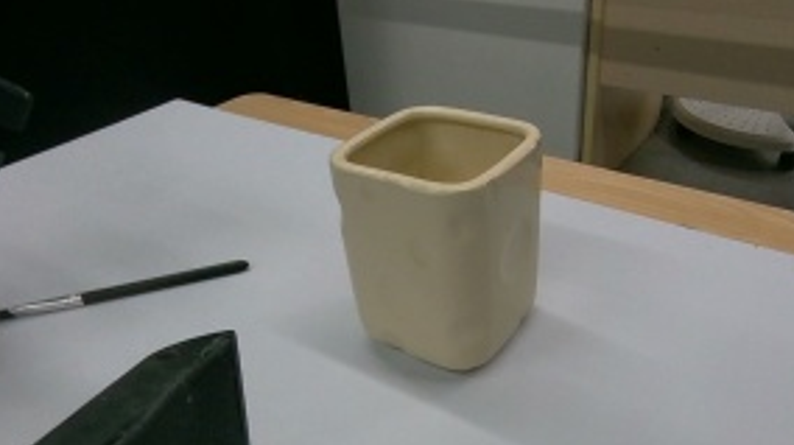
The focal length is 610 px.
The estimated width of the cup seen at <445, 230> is 94mm.
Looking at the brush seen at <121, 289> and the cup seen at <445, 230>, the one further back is the brush.
